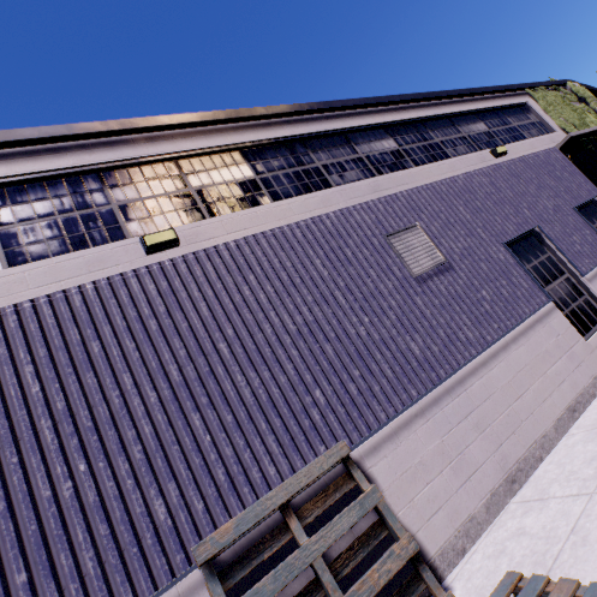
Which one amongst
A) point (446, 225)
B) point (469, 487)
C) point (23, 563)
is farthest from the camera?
point (446, 225)

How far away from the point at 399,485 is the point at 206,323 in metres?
3.28

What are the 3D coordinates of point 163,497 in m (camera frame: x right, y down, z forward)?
(-1.39, 2.07, 4.35)

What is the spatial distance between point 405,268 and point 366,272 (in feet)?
2.69

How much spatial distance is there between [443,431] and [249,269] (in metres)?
3.71

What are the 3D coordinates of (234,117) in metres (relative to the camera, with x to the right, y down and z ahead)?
(-1.21, -3.52, 7.26)

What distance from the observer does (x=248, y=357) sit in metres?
5.29

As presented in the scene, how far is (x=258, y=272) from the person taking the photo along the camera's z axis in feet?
19.5

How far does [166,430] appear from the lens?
464 cm

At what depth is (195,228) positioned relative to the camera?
236 inches

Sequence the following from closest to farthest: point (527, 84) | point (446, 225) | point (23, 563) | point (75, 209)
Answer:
point (23, 563) < point (75, 209) < point (446, 225) < point (527, 84)

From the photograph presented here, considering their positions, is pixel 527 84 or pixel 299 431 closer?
pixel 299 431

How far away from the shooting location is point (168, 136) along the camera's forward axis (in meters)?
6.72

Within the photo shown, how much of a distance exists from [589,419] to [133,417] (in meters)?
6.73

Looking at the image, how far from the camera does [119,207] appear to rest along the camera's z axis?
5.97 meters

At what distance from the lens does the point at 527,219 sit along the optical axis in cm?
871

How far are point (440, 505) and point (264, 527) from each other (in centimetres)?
229

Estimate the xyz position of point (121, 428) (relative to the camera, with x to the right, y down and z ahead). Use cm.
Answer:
(-192, 140, 454)

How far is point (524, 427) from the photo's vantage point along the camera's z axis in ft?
19.6

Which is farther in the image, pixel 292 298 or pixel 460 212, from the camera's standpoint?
pixel 460 212

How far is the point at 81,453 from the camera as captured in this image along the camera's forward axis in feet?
14.2

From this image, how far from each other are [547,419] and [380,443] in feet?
10.2
